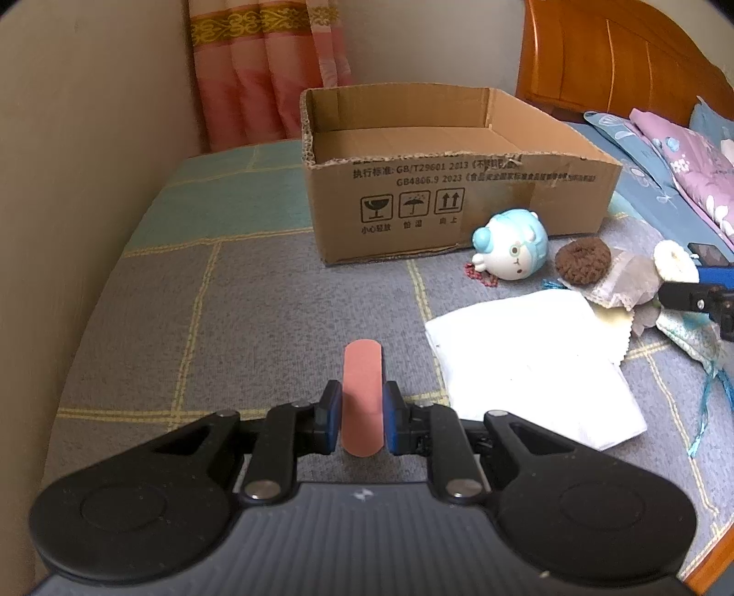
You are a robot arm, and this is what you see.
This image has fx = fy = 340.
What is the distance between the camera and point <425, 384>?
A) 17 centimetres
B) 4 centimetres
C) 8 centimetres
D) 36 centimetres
A) 17 centimetres
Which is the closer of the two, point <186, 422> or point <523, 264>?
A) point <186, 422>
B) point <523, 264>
A) point <186, 422>
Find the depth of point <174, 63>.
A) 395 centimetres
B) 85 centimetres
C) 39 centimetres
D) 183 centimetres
C) 39 centimetres
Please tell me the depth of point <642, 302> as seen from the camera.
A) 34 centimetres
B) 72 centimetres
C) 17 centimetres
C) 17 centimetres
